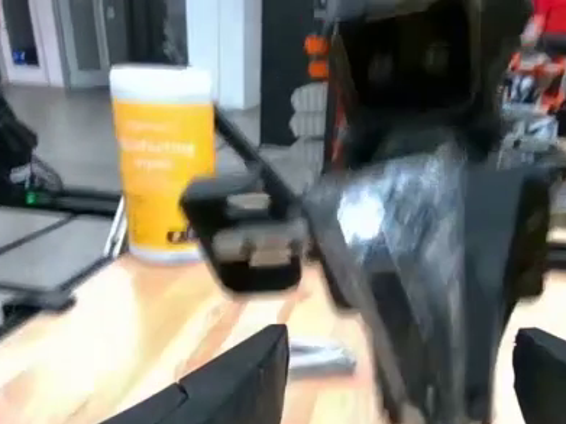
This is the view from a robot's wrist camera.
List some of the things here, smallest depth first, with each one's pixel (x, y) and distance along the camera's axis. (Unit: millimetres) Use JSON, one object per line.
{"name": "silver metal object", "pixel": [310, 358], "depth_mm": 398}
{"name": "yellow wipes canister", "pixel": [164, 116], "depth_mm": 487}

